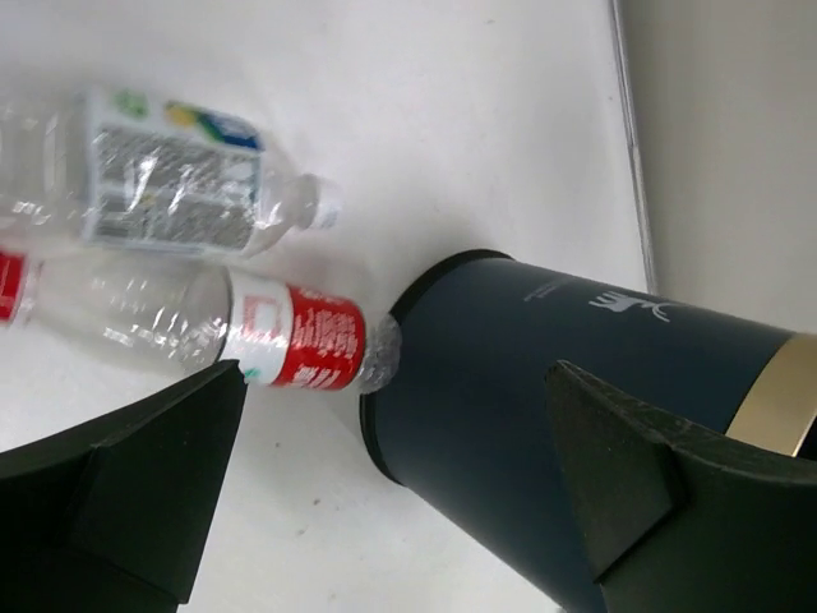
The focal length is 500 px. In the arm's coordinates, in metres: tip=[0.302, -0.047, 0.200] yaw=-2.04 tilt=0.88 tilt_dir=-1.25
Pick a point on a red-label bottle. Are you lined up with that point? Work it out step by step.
Red-label bottle: at (291, 340)
Where the gripper would land if lowered vertically: (218, 282)
Error right in the image ≈ 0.030 m
Error up in the image ≈ -0.035 m
Image right, in the arm's axes = (cos(yaw), sin(yaw)) = (cos(-2.04), sin(-2.04)) = (-0.452, -0.892)
Image up, in the arm's axes = (-sin(yaw), cos(yaw)) = (0.892, -0.452)
Move = error right × image right + error up × image up = 0.030 × (-0.452, -0.892) + (-0.035) × (0.892, -0.452) = (-0.045, -0.011) m
Goal = tip + move = (0.302, -0.047) + (-0.045, -0.011) = (0.257, -0.058) m
Distance to move = √((-0.045)² + (-0.011)²) = 0.046 m
Lined up (within 0.02 m)? 0.046 ≥ 0.02, so no
